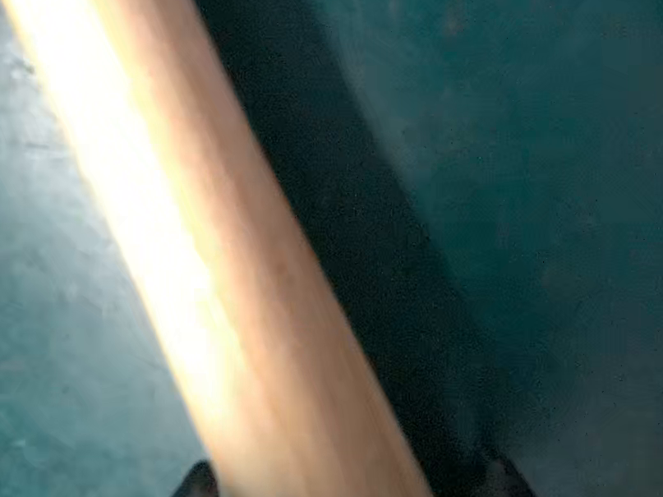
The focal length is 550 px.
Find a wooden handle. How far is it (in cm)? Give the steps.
Pixel: (319, 474)
Edges: (117, 240), (270, 170)
Span in the image = √((270 − 117)² + (240 − 170)²) = 168 px
True span ≈ 2.3 cm
Distance = focal length × true span / span in the image = 550 × 2.3 / 168 = 7.5 cm
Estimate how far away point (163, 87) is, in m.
0.074
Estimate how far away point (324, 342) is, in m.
0.079
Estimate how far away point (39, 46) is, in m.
0.075
